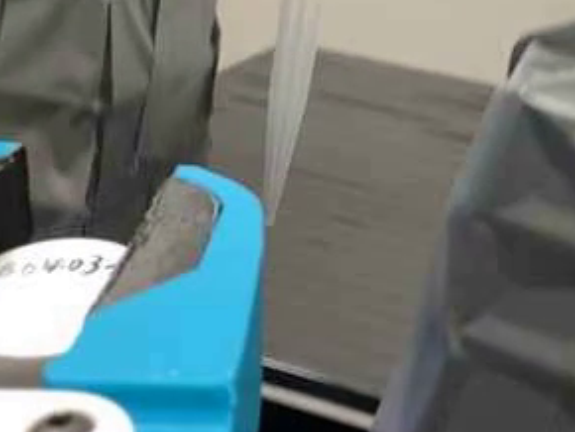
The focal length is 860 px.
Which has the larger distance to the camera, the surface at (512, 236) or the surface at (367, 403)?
the surface at (367, 403)

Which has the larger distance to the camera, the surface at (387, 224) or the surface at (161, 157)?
the surface at (387, 224)

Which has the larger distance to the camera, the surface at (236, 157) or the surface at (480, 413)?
the surface at (236, 157)

